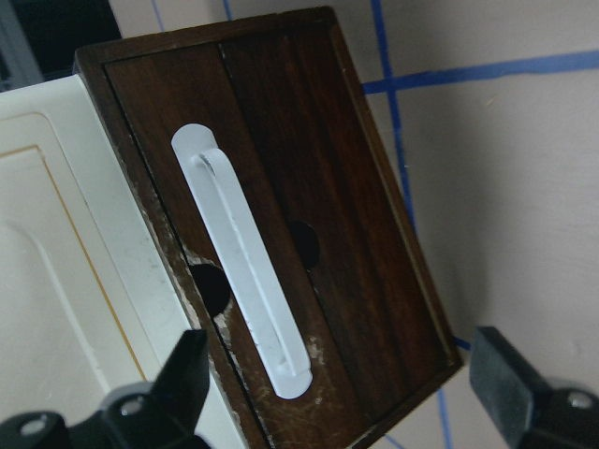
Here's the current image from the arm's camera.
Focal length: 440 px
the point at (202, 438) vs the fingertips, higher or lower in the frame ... lower
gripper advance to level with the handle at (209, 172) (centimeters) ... 13.8
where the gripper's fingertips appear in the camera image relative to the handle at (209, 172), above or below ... below
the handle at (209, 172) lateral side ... left
